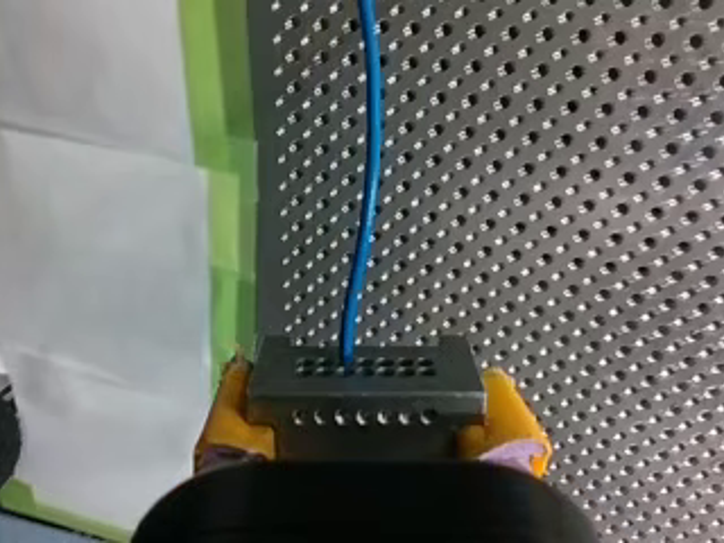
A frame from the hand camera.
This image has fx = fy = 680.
### Give me the range from the camera to the surface at (114, 297).
about 61.2 cm

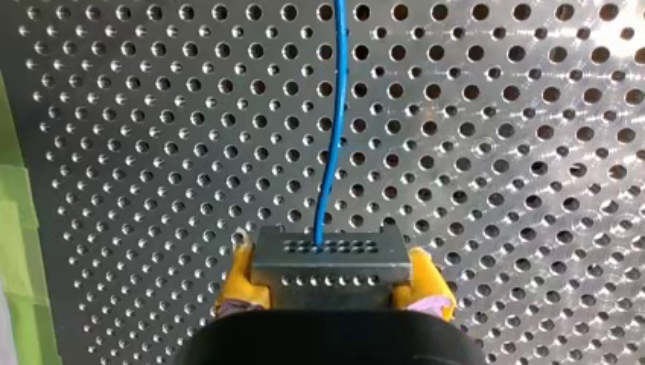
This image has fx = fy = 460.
### Give me the range from the camera to the grey connector at (329, 260).
about 12.5 cm

